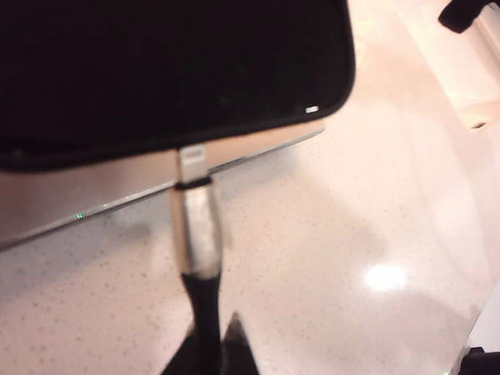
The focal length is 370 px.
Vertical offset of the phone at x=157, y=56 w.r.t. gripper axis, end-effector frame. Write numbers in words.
Up seven centimetres.

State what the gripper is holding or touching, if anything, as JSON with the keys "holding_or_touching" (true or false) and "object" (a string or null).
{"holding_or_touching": true, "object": "charging cable with a silver connector housing"}

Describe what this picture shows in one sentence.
A charging cable with a silver connector housing is lined up at the edge of a black, phone-like device above a pale speckled surface, with a flat metallic object behind it.

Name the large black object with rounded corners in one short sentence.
It looks like a phone.

